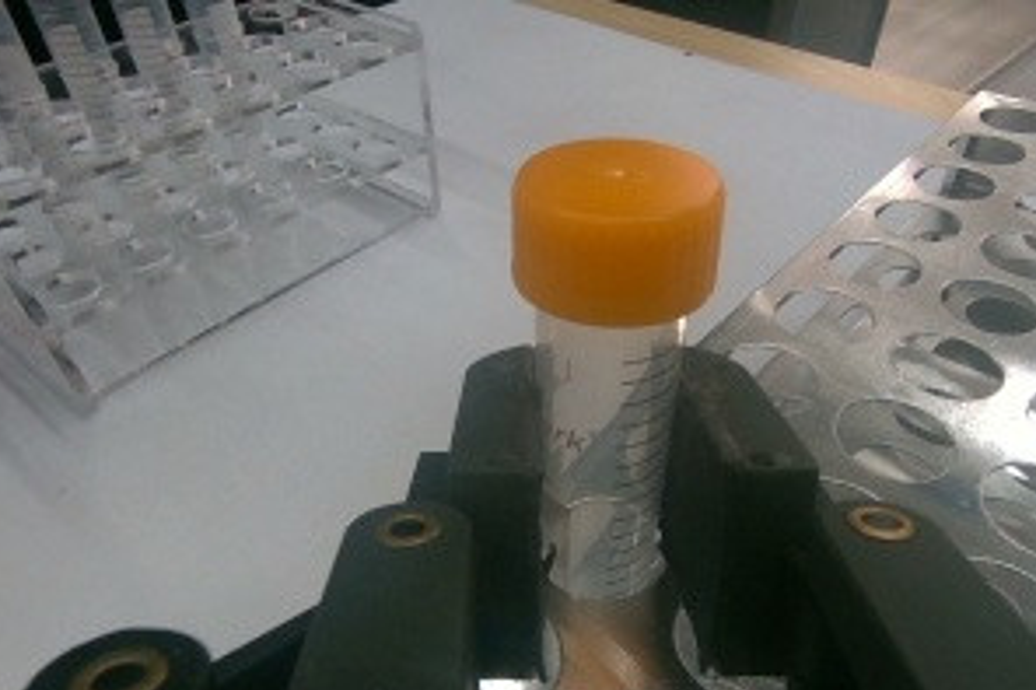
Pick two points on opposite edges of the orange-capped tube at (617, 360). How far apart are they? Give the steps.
True size ≈ 5.1 cm
Edges: (617, 141), (617, 597)
Size in pixels = 597 - 141 = 456 px
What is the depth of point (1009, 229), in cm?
16.8
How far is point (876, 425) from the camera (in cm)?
12.5
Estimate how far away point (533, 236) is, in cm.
6.7
